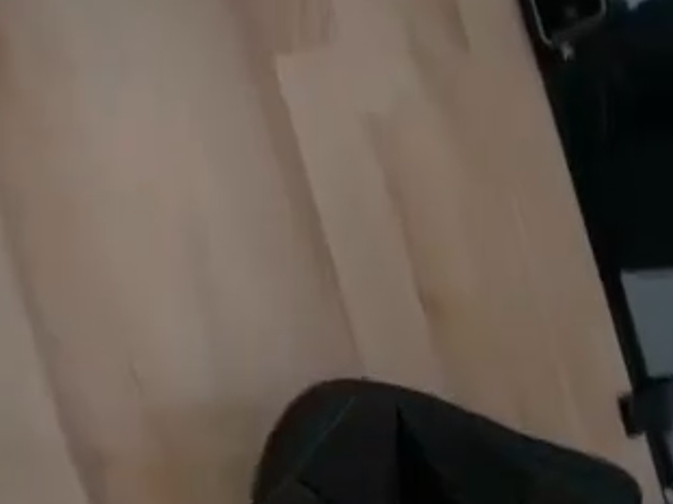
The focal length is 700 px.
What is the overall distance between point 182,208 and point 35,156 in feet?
0.203

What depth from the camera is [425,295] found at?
1.204ft

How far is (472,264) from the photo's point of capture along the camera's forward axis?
0.391m

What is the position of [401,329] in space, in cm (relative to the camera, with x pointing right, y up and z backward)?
(3.3, -4.0, -35.3)

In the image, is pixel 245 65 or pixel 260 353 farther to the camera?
pixel 245 65

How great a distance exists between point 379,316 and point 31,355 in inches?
6.42

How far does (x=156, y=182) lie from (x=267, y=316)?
7.5 centimetres

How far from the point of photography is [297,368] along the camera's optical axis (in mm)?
316

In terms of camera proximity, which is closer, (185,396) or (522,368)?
(185,396)

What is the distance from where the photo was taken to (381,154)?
37.4 cm

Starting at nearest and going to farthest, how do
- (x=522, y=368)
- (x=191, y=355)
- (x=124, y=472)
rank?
(x=124, y=472) → (x=191, y=355) → (x=522, y=368)

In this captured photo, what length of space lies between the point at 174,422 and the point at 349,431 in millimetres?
211

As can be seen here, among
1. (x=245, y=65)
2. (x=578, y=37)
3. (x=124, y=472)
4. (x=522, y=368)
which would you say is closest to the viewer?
(x=124, y=472)

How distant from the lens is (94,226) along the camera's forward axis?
282 mm

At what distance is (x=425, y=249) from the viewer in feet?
1.228

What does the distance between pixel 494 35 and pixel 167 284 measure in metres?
0.273

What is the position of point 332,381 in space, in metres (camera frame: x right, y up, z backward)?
(-0.002, -0.060, -0.318)

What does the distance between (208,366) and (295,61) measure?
0.160 meters

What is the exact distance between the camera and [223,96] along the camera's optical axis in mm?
329

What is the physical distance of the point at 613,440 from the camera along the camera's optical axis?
16.62 inches

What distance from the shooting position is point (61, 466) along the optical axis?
0.829 ft

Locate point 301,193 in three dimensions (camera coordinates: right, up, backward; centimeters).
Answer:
(-1.7, 2.8, -34.0)
